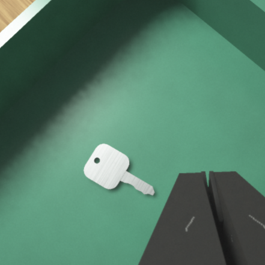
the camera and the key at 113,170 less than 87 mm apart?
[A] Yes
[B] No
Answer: [B] No
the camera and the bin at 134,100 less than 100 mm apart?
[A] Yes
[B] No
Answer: [B] No
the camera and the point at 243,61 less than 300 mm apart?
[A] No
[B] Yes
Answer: [B] Yes
